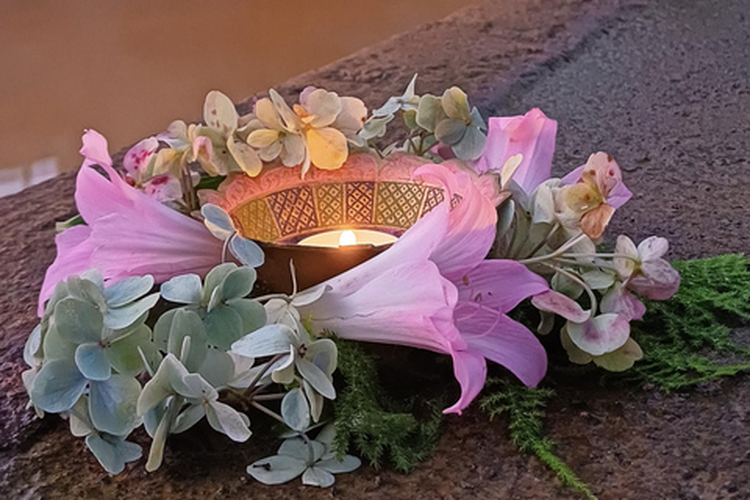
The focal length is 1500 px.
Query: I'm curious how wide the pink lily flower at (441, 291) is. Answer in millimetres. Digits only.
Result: 78
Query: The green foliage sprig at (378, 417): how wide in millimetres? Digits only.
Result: 40
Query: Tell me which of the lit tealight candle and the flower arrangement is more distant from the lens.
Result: lit tealight candle
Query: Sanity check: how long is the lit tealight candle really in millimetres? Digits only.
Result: 40
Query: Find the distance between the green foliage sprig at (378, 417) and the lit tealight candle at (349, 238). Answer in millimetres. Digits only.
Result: 109
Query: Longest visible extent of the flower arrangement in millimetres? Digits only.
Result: 223
